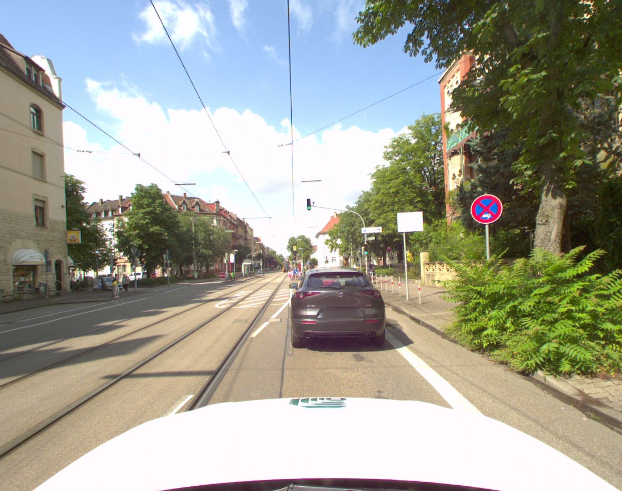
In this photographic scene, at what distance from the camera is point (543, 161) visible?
6095mm

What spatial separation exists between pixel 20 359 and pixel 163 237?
40917mm

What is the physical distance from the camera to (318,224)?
6123cm

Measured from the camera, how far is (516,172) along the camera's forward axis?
6443 millimetres

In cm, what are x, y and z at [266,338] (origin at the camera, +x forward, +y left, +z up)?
(761, 97, -203)

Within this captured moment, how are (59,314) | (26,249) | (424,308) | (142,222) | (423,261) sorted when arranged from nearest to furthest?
(424,308)
(59,314)
(423,261)
(26,249)
(142,222)

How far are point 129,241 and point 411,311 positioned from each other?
145ft

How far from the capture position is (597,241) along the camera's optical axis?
8.23 meters

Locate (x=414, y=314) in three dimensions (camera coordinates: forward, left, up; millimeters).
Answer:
(10993, -3288, -2171)

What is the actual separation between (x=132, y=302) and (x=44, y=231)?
12.0 m

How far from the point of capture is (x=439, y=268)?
1861cm

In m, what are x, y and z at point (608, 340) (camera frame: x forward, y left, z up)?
(4.77, -4.12, -1.30)

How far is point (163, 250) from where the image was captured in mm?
47308

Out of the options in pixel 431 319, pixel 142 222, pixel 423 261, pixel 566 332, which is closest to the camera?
pixel 566 332

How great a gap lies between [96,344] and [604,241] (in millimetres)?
11778

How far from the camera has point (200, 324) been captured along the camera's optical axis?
32.3 feet

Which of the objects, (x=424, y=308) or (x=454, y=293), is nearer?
(x=454, y=293)

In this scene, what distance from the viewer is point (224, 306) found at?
14.3 metres

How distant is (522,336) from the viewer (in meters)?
5.31

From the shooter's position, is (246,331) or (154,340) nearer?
(154,340)

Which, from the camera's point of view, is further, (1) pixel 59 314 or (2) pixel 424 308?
(1) pixel 59 314

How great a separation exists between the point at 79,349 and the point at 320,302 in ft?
17.0

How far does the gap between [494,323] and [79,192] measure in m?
50.4
